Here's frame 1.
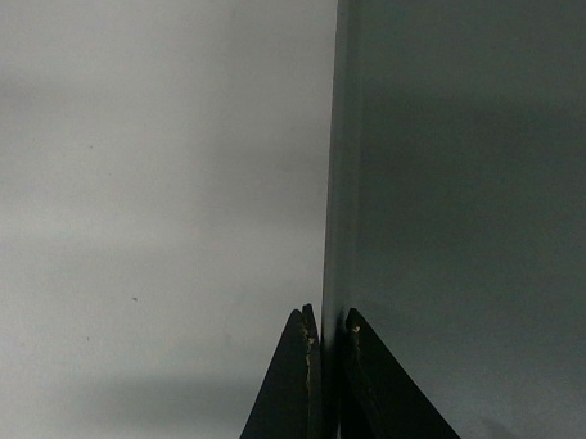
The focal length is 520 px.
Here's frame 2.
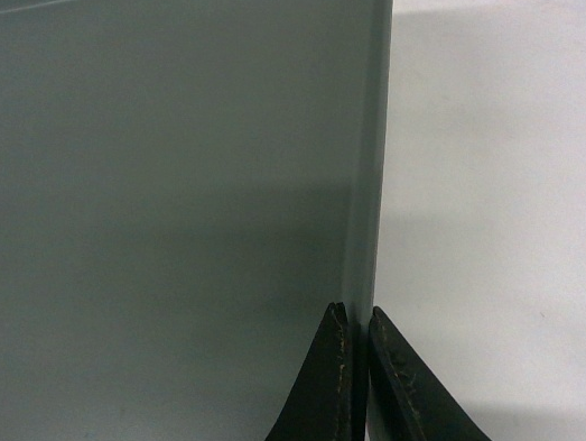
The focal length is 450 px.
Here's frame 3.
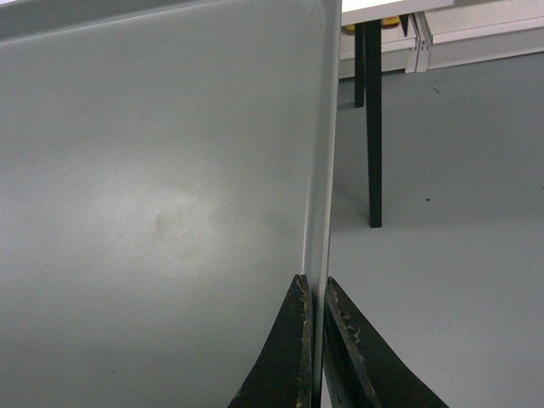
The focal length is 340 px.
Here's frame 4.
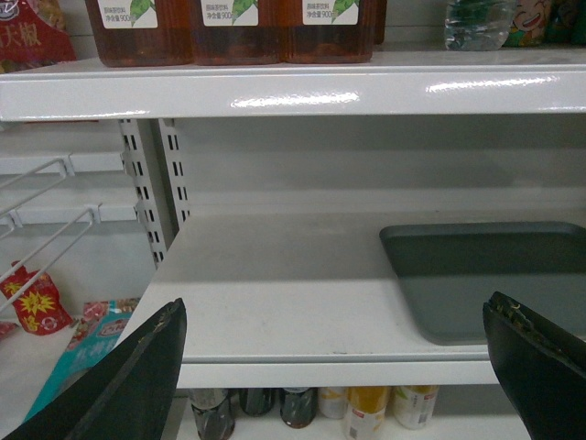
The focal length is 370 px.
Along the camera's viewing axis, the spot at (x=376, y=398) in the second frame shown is seventy-eight millimetres out.
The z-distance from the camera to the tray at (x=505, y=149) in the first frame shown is one hundred seventeen millimetres.
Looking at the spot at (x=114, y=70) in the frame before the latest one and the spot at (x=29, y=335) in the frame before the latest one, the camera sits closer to the spot at (x=29, y=335) in the frame before the latest one.
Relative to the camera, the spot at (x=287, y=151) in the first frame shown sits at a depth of one hundred eighty-one millimetres.
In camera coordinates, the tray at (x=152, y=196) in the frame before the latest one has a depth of one hundred thirty millimetres.
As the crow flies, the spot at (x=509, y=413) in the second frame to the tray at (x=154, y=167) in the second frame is one hundred fifty-five millimetres.
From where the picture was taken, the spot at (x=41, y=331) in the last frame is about seven hundred thirty-six millimetres away.
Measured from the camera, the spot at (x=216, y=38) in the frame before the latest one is one hundred fifty-seven millimetres away.
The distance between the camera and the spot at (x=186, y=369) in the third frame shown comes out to one hundred five millimetres.
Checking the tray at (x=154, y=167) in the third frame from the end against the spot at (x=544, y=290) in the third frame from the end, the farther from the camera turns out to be the spot at (x=544, y=290) in the third frame from the end.
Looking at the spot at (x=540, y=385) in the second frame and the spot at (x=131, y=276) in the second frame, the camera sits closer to the spot at (x=131, y=276) in the second frame.
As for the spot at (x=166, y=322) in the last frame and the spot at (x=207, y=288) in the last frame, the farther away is the spot at (x=207, y=288) in the last frame.
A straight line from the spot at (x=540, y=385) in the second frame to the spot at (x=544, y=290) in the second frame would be thirty-seven millimetres long.
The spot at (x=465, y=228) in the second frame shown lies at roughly one hundred ninety-one millimetres from the camera.
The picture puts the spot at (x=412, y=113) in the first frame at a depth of one hundred eighteen millimetres.
